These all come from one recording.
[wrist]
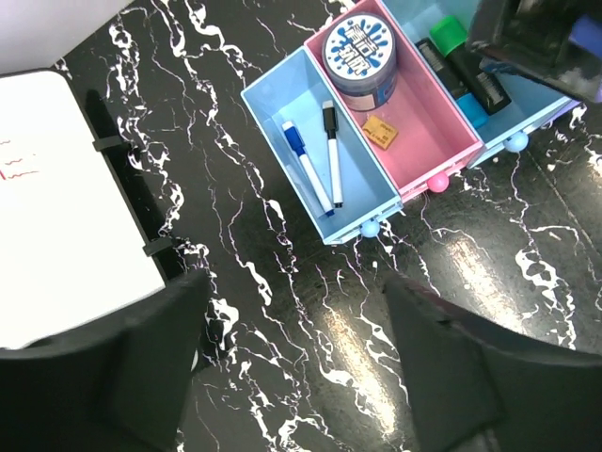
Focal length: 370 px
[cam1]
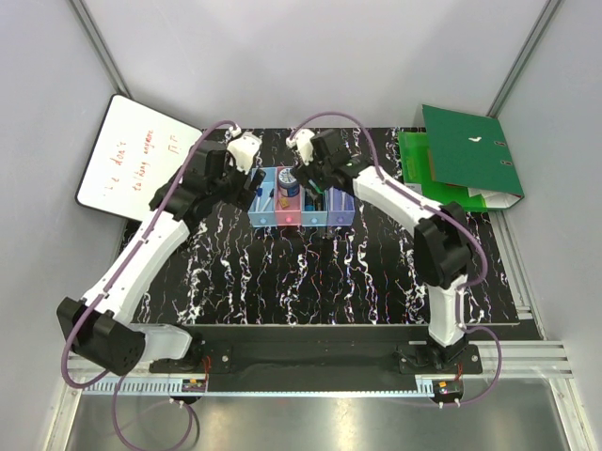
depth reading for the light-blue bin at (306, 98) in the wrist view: 0.400 m
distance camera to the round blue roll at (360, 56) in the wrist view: 0.318 m
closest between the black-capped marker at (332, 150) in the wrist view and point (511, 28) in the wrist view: point (511, 28) in the wrist view
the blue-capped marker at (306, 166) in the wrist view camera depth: 0.386 m
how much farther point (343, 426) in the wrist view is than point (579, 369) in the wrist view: 0.327 m
